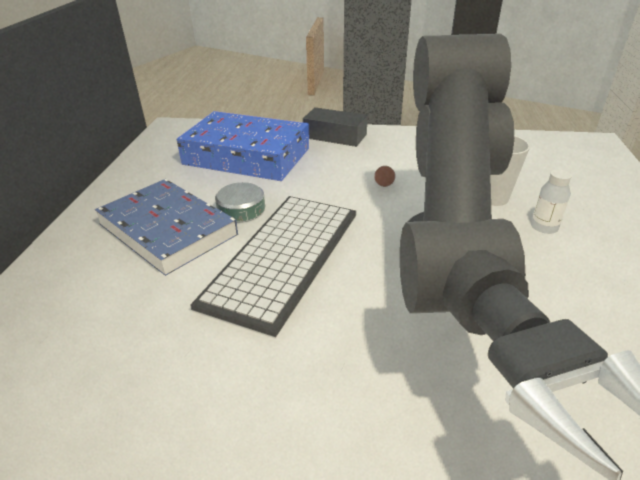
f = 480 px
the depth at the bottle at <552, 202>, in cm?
75.7 cm
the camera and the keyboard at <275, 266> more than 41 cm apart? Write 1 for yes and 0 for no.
1
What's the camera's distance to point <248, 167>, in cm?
94.9 cm
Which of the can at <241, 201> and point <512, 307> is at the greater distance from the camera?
the can at <241, 201>
